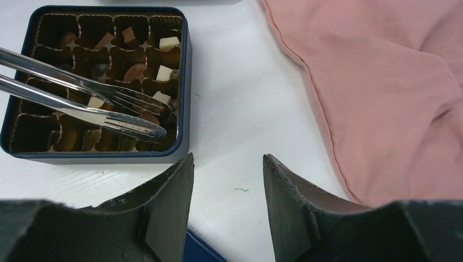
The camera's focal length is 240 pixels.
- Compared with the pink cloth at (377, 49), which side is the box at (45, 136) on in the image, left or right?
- left
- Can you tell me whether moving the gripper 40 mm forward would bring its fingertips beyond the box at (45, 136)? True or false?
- false
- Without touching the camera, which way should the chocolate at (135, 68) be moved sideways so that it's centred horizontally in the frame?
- right
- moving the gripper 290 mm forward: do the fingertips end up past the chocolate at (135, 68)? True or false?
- true
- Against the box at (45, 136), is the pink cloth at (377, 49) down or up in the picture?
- up
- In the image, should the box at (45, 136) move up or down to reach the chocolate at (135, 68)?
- up
